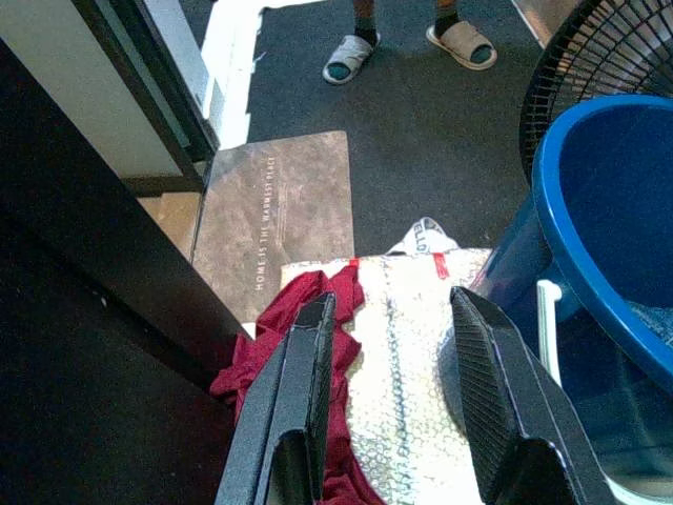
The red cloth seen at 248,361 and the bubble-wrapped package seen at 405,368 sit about 194 mm from each other.
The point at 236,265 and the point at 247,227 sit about 108 mm from each other.
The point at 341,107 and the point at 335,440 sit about 980 mm from each other.
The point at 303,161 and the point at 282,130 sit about 154 mm from each other.
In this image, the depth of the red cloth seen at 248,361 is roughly 498 mm.
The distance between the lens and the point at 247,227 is 1022 mm.
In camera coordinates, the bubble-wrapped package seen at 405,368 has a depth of 542 mm.
